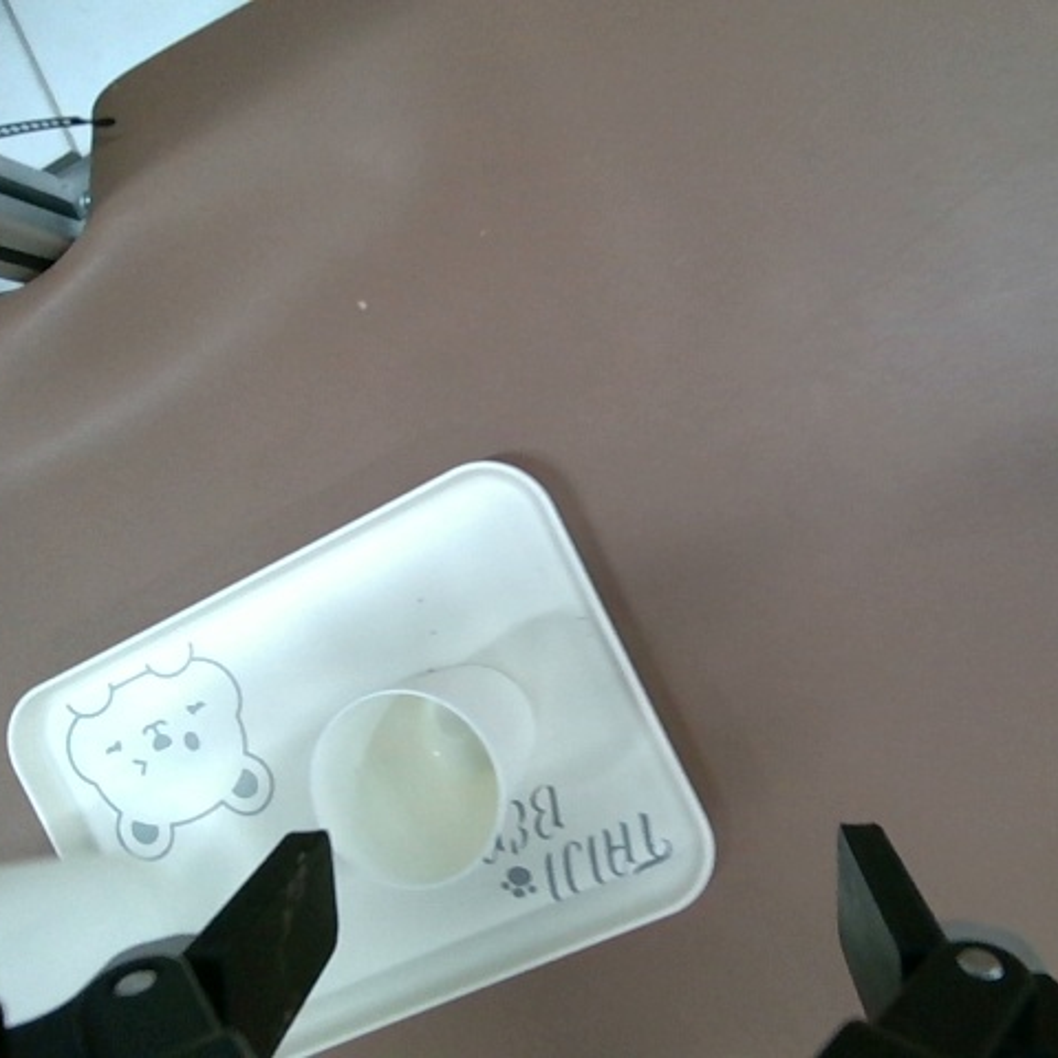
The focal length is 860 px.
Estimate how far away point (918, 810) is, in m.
0.372
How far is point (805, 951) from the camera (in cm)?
38.5
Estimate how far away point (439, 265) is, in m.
0.381
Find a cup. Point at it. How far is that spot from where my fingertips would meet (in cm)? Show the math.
Where the fingertips would meet: pixel (586, 843), depth ≈ 16.4 cm
Cup: pixel (419, 761), depth ≈ 38.3 cm
Forward = object depth − fingertip depth = 38.3 − 16.4 = 21.9 cm
Right of the fingertips ≈ -8.9 cm
Down from the fingertips ≈ 4.3 cm
Distance = √(forward² + right² + down²) = √(21.9² + (-8.9)² + 4.3²) = 24.0 cm
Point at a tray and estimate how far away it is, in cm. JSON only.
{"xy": [463, 571], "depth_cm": 39.0}
